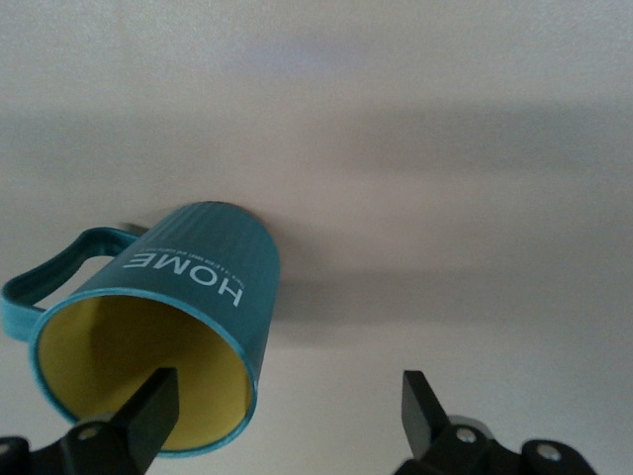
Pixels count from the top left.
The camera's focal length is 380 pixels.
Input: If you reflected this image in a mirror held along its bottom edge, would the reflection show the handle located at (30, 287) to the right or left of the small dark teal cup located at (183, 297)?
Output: Left.
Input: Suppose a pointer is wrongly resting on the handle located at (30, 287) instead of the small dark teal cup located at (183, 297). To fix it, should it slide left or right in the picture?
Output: Right.
